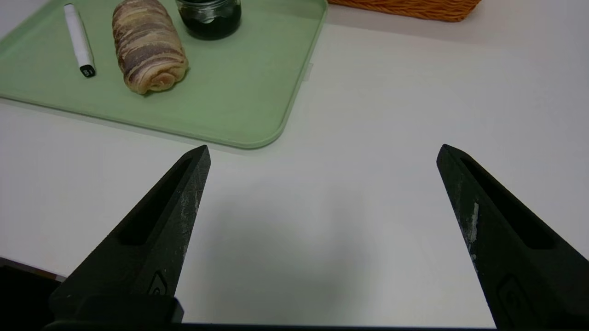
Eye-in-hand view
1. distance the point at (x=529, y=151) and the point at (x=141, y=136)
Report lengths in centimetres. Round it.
As the crow flies, the point at (x=529, y=151) to the point at (x=141, y=136) is 37 centimetres.
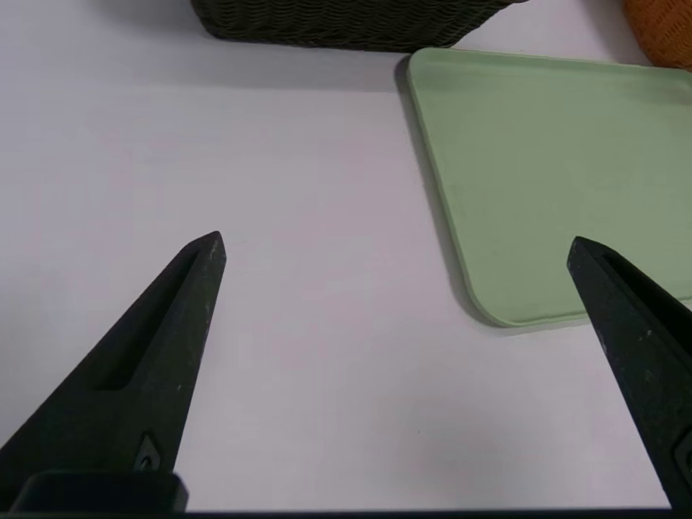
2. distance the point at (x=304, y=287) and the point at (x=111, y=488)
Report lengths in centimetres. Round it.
As the crow flies, the point at (x=304, y=287) to the point at (x=111, y=488) is 26 centimetres.
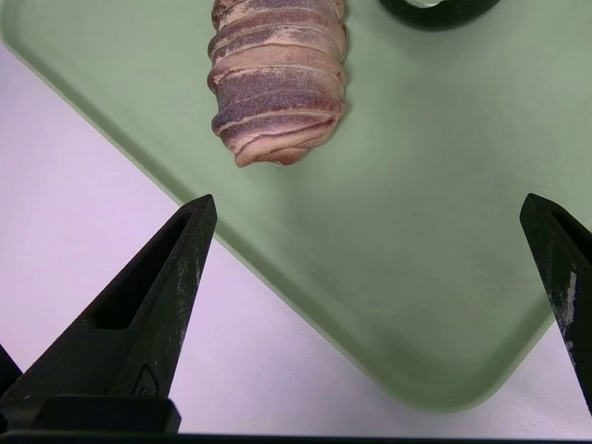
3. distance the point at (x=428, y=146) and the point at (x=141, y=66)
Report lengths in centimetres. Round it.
As the crow flies, the point at (x=428, y=146) to the point at (x=141, y=66) is 18 centimetres.
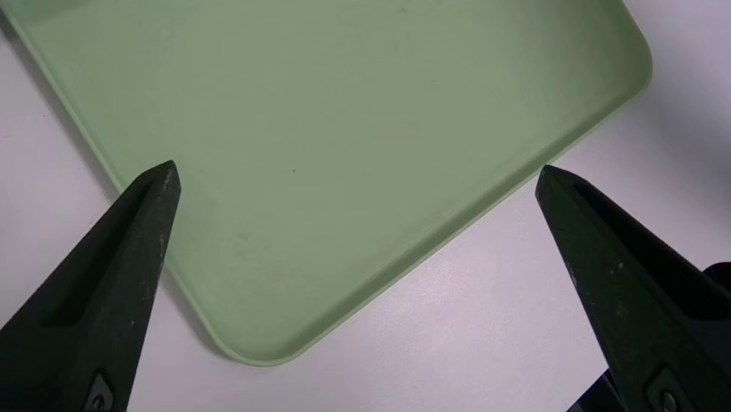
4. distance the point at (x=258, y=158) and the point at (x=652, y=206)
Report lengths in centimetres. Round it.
As the crow flies, the point at (x=258, y=158) to the point at (x=652, y=206) is 30 centimetres.
